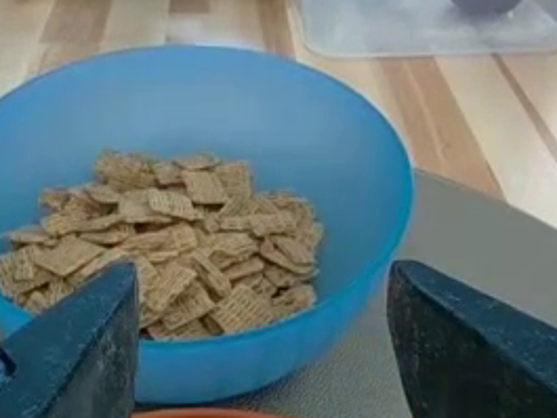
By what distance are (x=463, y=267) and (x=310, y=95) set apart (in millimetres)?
101

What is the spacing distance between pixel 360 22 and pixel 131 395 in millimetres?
376

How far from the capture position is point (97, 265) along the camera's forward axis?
0.245 metres

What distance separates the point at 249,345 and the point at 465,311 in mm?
112

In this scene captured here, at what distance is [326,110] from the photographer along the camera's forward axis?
299mm

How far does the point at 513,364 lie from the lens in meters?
0.074

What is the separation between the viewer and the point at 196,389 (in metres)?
0.210

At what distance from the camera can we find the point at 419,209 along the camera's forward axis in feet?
1.106

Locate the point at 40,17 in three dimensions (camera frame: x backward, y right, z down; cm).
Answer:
(-48.0, -17.5, -14.1)

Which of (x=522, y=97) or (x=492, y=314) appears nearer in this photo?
(x=492, y=314)

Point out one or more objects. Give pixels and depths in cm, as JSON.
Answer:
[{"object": "bowl", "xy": [164, 213], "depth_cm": 27.6}]

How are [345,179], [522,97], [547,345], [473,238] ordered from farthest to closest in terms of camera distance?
[522,97] → [473,238] → [345,179] → [547,345]

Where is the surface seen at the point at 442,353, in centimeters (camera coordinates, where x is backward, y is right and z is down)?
(-9.0, 2.0, 1.8)

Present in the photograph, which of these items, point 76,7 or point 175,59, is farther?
point 76,7

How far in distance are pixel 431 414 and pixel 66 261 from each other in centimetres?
18.7

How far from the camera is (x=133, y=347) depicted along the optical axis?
94 mm

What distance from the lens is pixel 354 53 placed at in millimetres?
449

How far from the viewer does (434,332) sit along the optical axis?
92mm
